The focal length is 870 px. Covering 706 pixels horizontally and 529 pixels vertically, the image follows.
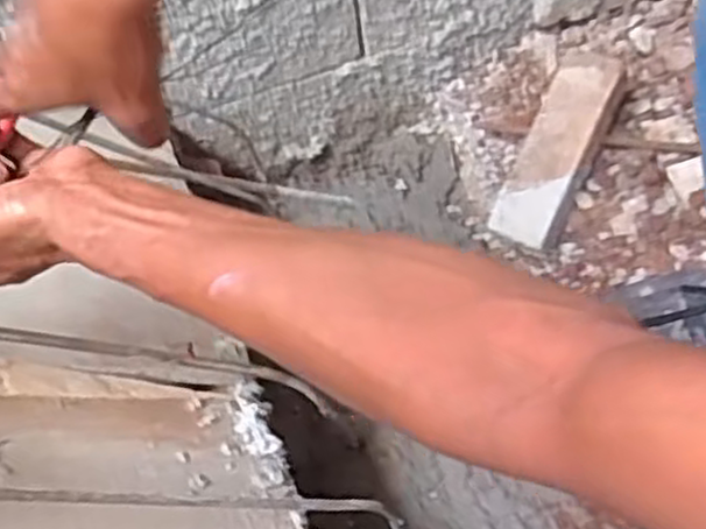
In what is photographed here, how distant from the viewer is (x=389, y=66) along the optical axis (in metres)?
0.978

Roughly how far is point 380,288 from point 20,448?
0.286 meters

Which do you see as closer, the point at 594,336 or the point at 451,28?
the point at 594,336

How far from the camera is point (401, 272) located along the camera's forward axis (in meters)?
0.393

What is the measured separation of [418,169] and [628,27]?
282mm

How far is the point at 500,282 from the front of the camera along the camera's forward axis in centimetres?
37.9

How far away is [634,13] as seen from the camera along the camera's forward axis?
3.230 feet

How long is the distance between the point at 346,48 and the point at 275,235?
21.85 inches

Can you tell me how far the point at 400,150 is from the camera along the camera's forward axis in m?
1.040

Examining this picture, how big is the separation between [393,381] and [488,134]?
65.0 cm

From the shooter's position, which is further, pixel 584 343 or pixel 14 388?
pixel 14 388

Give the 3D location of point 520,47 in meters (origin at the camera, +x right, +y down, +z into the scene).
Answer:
(0.190, -0.247, 0.996)

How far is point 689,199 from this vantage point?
2.769 feet

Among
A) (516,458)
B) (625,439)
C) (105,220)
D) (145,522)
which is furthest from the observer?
(145,522)

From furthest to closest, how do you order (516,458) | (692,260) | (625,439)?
(692,260)
(516,458)
(625,439)

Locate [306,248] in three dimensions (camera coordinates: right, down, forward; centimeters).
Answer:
(-2.2, -0.7, 41.3)

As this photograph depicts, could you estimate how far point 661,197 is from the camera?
0.856m

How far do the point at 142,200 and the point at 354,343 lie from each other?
0.519 feet

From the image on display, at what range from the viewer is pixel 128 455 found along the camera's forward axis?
1.901 ft

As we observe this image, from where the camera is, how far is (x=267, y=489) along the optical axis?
610mm

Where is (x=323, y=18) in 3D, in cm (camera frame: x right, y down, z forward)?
(-3.0, -25.1, 90.1)

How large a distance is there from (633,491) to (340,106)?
758 mm

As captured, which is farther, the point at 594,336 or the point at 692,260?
the point at 692,260
